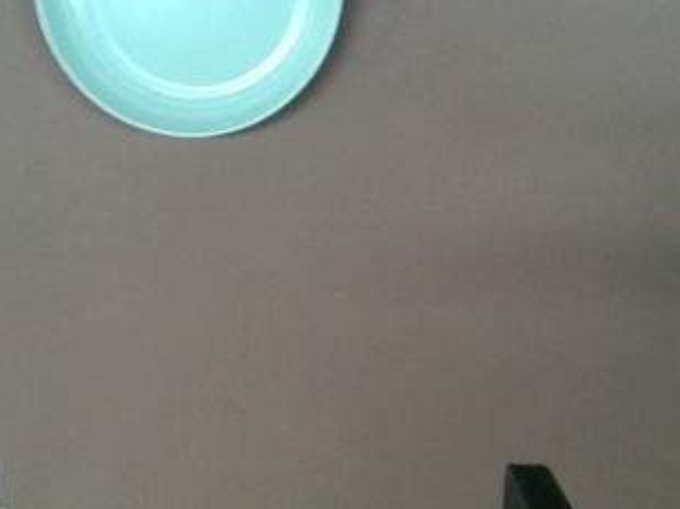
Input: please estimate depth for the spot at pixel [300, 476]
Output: That's 66.3 centimetres.
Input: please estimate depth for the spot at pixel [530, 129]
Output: That's 57.7 centimetres.
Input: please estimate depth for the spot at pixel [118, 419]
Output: That's 65.2 centimetres.
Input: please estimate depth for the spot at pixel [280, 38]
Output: That's 55.6 centimetres.
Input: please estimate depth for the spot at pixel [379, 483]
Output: That's 66.2 centimetres.
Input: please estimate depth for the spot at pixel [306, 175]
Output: That's 59.0 centimetres.
